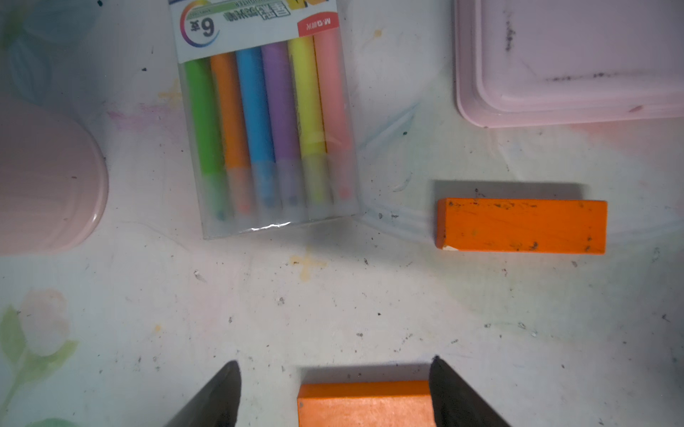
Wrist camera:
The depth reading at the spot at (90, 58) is 6.3 in.
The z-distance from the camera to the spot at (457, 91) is 5.6 in.
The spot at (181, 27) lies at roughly 5.5 in from the camera.
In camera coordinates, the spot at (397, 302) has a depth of 6.1 in.
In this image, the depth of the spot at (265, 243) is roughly 6.2 in.
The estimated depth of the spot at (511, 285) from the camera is 5.9 in.
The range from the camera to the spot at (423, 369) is 6.1 in.
